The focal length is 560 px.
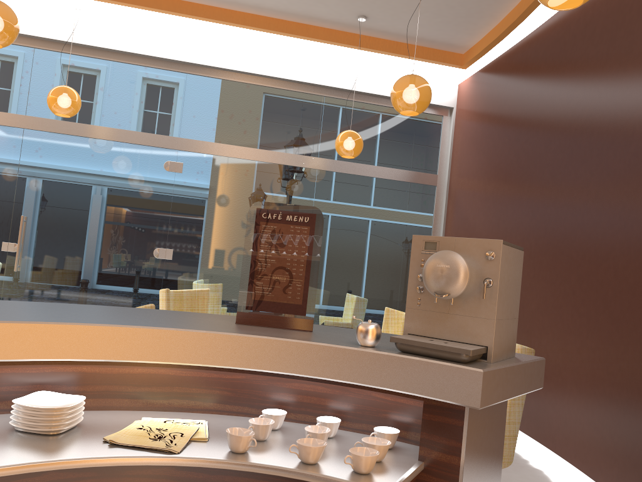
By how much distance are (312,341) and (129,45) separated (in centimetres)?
565

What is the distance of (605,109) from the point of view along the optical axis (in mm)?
4047

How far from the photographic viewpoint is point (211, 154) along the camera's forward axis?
6.45 metres

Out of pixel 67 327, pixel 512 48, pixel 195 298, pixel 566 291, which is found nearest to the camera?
pixel 67 327

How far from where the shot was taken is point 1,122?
6.01 metres

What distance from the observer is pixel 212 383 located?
5.75ft

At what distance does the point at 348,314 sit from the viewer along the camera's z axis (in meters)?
6.73

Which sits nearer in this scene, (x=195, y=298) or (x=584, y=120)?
(x=584, y=120)

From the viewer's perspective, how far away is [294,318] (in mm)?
1843

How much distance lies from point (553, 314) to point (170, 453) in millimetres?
3829

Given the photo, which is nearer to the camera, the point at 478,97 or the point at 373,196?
the point at 478,97

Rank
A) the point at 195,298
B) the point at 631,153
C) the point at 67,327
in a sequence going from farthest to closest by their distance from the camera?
1. the point at 195,298
2. the point at 631,153
3. the point at 67,327

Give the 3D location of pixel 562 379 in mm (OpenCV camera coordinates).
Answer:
(1842, 1056, 4249)

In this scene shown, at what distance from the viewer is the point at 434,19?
577cm

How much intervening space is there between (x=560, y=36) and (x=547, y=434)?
3.35m

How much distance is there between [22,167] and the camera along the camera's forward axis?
6.05 metres

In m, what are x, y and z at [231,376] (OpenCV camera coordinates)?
(-0.28, 0.43, 1.76)

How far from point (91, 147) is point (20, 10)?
63.2 inches

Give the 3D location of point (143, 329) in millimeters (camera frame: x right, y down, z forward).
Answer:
(-492, 246, 1539)

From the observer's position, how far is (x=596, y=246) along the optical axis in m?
3.97

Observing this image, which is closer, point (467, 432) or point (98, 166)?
point (467, 432)

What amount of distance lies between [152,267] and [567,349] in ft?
14.2

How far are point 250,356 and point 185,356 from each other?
0.60ft
